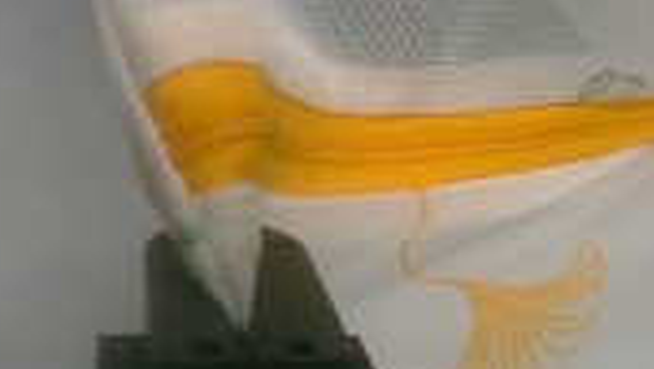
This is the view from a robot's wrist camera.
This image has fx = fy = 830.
(1) Please tell me the depth of the spot at pixel [617, 226] as seen from the camera. Give it in inches. Answer in JSON.
Solution: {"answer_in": 10}
(2) Please tell me whether the spot at pixel [207, 359] or the spot at pixel [522, 74] is farther from the camera. Answer in JSON.
Solution: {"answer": "spot at pixel [522, 74]"}
(3) Could you figure out which of the spot at pixel [347, 55] and the spot at pixel [138, 70] is farther away? Answer in JSON.
Solution: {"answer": "spot at pixel [347, 55]"}
(4) camera to the spot at pixel [591, 310] distance pls
Give it in inches. Answer in JSON.
Solution: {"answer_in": 10}
(5) Taking depth into account, what's the distance between the spot at pixel [522, 74] and the spot at pixel [207, 359] in inches? Answer in JSON.
Solution: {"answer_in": 6}
(6) How far is it from the spot at pixel [617, 226] over to the spot at pixel [70, 207] in inches? Answer in JSON.
Solution: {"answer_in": 6}
(7) Say the depth of the spot at pixel [70, 207]. Give it in inches. Answer in JSON.
Solution: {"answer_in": 7}
(8) How far does the spot at pixel [138, 70] sit from the spot at pixel [591, 310] in inches? Answer in JSON.
Solution: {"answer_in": 6}
